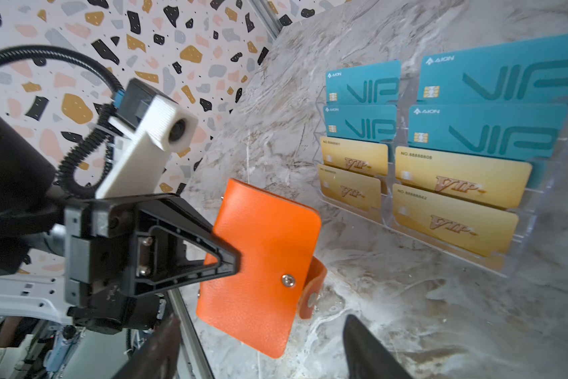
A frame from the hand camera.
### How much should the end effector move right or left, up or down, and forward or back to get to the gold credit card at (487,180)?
Right by 0.168 m, up by 0.025 m and forward by 0.089 m

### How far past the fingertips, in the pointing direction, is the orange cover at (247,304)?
0.050 m

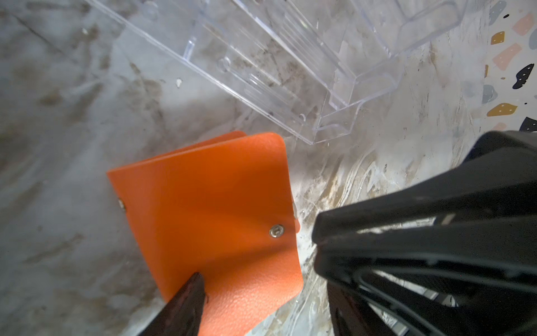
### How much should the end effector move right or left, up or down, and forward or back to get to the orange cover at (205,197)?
Left by 0.025 m, up by 0.042 m and forward by 0.010 m

